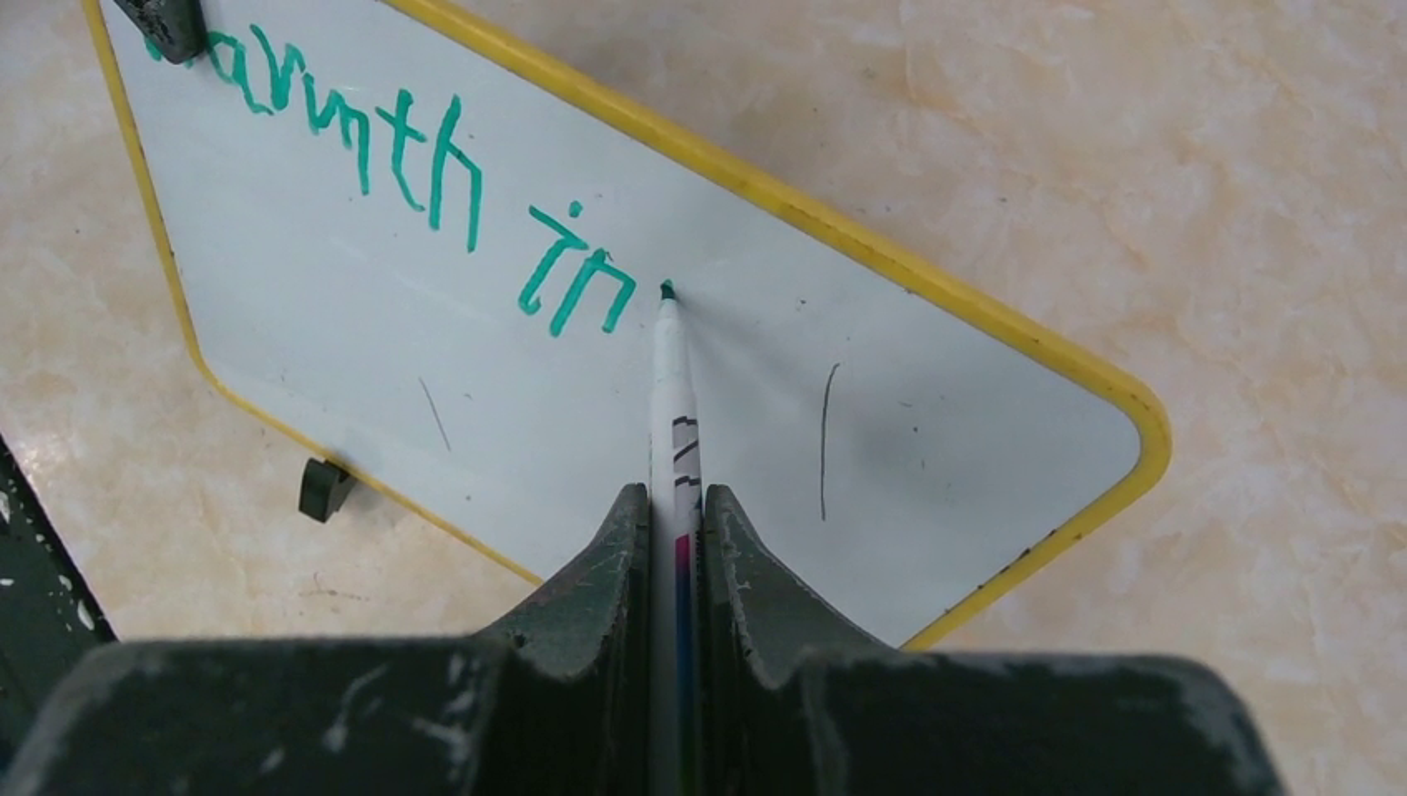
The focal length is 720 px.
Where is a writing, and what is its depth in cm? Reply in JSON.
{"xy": [329, 111], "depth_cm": 18.4}
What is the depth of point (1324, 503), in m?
0.33
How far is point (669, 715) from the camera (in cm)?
9.3
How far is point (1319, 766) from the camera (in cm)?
32.2
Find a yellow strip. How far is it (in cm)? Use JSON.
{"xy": [657, 136], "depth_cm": 15.3}
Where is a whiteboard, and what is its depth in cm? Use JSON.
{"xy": [432, 214], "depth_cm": 19.3}
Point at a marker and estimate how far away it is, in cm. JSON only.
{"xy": [676, 488], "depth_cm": 12.9}
